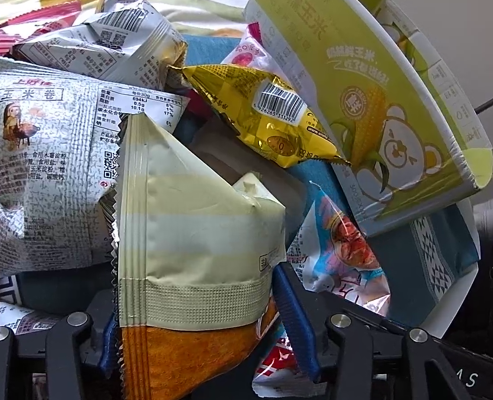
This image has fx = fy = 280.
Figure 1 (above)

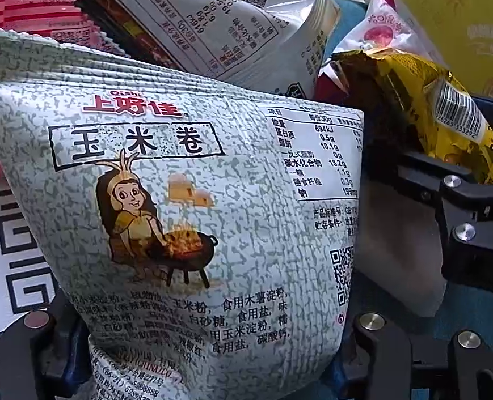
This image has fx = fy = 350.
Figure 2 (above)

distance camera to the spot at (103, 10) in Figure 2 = 9 centimetres
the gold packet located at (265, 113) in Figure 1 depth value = 17 centimetres
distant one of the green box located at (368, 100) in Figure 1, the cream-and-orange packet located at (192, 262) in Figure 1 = the green box
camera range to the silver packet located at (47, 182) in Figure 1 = 9 centimetres
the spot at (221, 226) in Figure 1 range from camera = 8 centimetres
